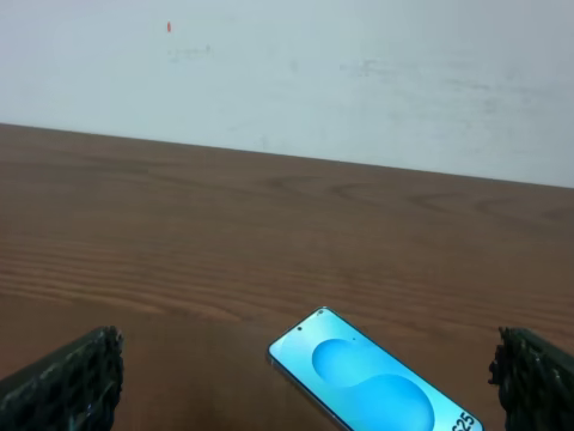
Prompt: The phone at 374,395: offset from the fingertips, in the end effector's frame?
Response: right by 4.8 centimeters, then down by 15.3 centimeters, then forward by 11.2 centimeters

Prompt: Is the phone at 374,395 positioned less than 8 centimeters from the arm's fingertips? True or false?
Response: false

